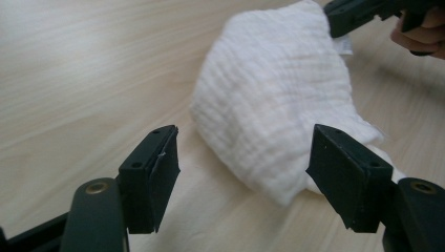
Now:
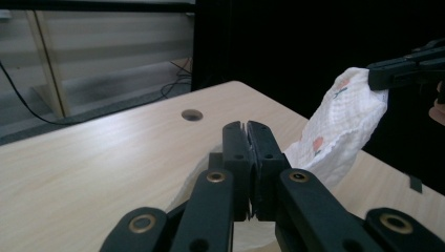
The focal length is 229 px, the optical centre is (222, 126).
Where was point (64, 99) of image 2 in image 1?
out of view
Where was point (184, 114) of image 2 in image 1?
out of view
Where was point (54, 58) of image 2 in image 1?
out of view
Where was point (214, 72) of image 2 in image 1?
out of view
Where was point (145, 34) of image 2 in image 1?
out of view
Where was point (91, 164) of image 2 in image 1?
out of view
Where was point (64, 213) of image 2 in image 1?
out of view
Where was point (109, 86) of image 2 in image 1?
out of view
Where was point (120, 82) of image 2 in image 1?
out of view
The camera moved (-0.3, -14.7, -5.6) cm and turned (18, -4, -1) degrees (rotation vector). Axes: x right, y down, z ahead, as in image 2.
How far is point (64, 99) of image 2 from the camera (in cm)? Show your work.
Same point in image 1: out of view, so can't triangulate
Depth ≈ 136.2 cm
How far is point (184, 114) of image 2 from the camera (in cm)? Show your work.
Same point in image 1: out of view, so can't triangulate
Depth ≈ 52.0 cm
